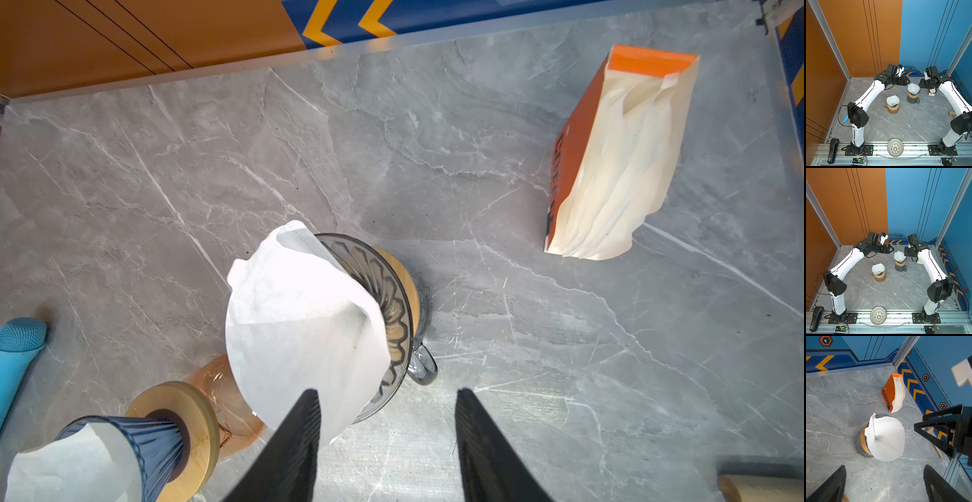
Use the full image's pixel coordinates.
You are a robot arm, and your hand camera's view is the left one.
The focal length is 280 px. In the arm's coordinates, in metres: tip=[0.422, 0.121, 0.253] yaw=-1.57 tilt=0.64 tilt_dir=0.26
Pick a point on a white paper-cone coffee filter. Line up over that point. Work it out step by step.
White paper-cone coffee filter: pixel (304, 330)
Spot straight below the gripper: (413, 353)
Offset right in the picture ≈ -0.057 m
Offset up in the picture ≈ 0.015 m
Picture right, in the arm's axes = (cos(yaw), sin(yaw)) = (cos(-1.57), sin(-1.57)) = (0.001, -1.000)
Picture up, in the arm's axes = (-sin(yaw), cos(yaw)) = (1.000, 0.001)
Move = offset right * picture right + offset up * picture up = -0.057 * (0.001, -1.000) + 0.015 * (1.000, 0.001) = (0.015, 0.057) m
New position = tip + move = (0.422, 0.121) + (0.015, 0.057) = (0.437, 0.178) m
Distance to move = sqrt(0.015^2 + 0.057^2) = 0.059 m
Already lined up (within 0.02 m)? 0.059 >= 0.02, so no
